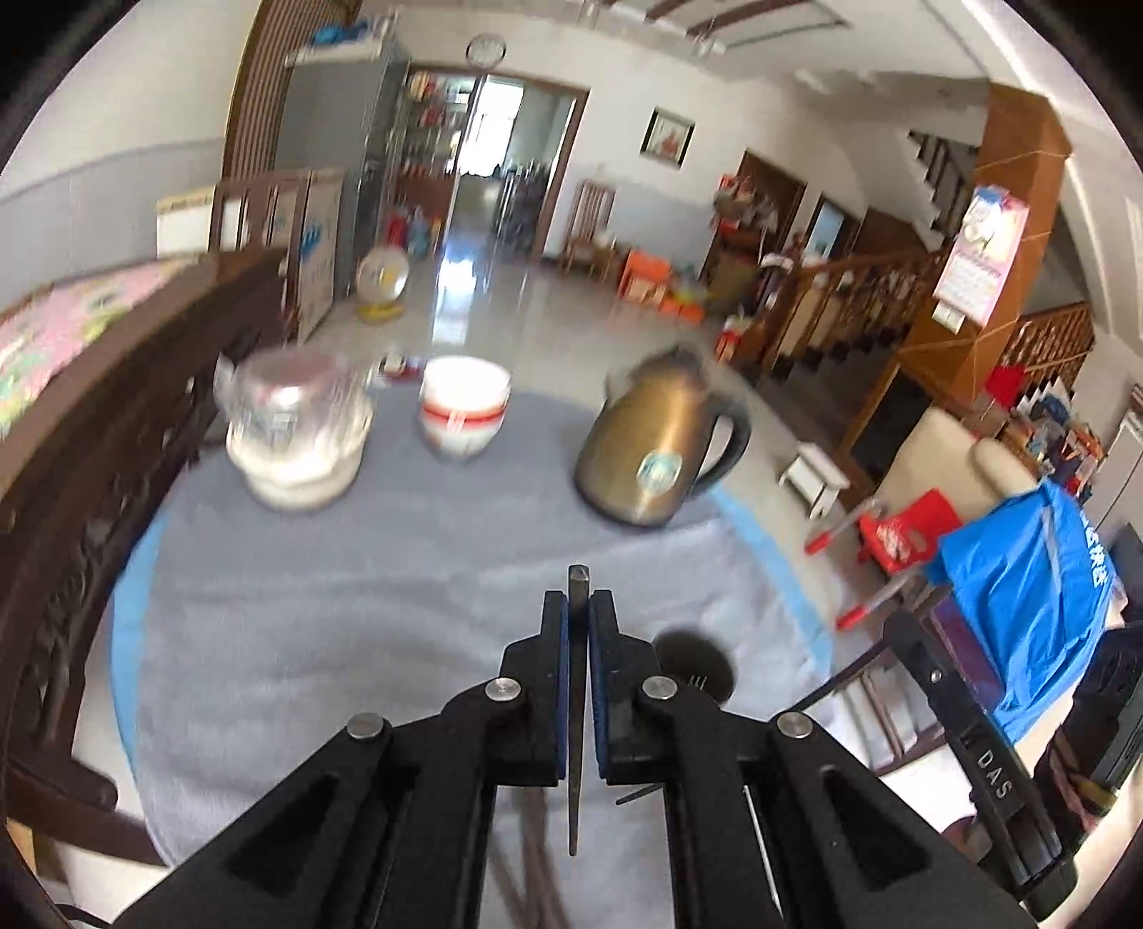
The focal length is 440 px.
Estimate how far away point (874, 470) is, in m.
1.88
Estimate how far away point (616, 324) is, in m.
3.16
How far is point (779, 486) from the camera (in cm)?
196.6
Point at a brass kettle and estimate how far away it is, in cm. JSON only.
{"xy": [649, 440], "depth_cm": 50.1}
